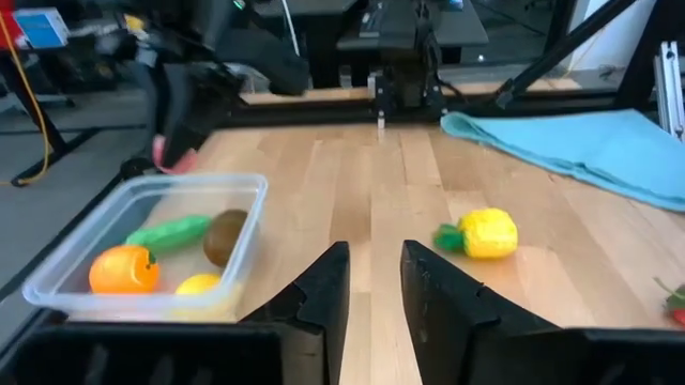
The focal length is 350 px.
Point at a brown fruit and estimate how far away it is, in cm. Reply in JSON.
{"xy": [227, 224], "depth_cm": 34.3}
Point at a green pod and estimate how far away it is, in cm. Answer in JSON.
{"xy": [167, 236], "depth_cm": 36.8}
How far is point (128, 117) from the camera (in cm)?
282.9
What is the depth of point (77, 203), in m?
1.89
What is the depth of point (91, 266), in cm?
32.0
